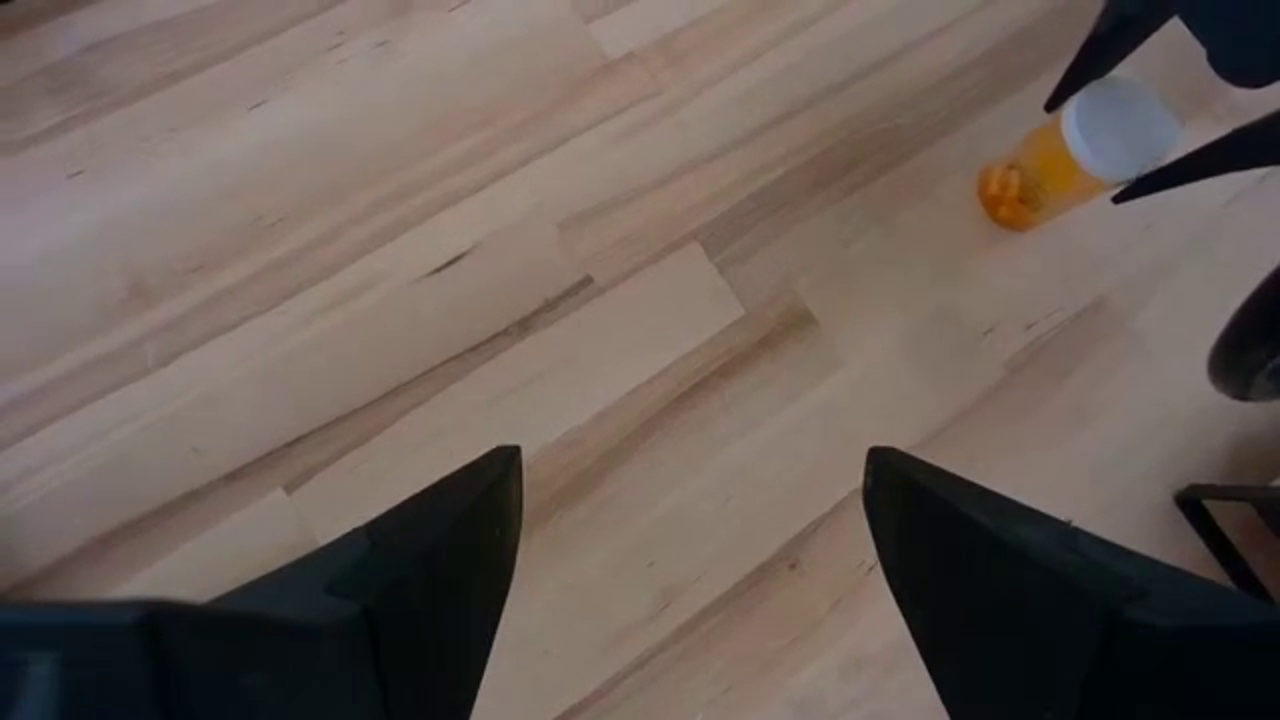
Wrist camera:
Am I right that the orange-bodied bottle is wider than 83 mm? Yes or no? no
